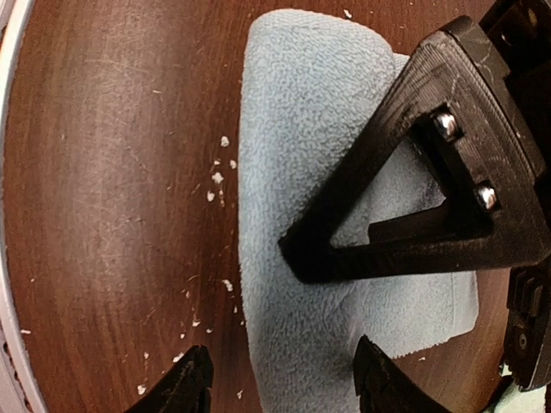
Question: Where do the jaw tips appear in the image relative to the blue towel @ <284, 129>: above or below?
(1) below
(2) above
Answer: 1

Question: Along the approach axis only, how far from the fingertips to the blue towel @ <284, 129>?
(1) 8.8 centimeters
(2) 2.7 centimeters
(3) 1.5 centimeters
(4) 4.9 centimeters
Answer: 2

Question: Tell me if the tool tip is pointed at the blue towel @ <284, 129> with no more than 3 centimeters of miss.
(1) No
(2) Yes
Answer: 1

